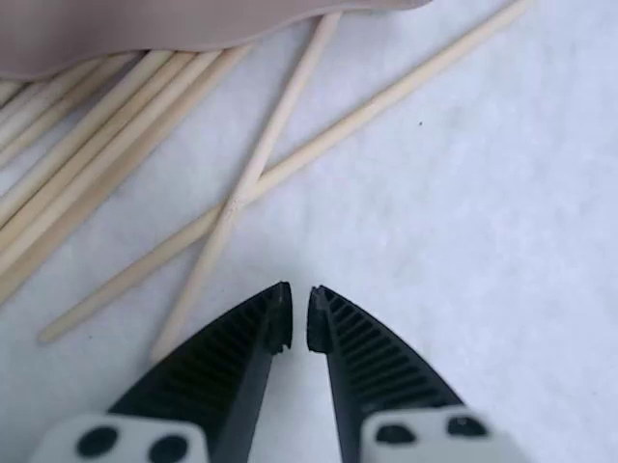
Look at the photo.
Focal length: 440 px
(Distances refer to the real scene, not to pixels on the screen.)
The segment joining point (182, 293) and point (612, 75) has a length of 17.2 cm.
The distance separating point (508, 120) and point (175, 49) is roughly 11.7 cm.
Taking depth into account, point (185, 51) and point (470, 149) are 10.3 cm apart.
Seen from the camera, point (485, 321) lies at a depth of 14.4 cm.
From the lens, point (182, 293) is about 14.2 cm away.
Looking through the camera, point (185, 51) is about 14.8 cm away.
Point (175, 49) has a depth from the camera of 14.7 cm.
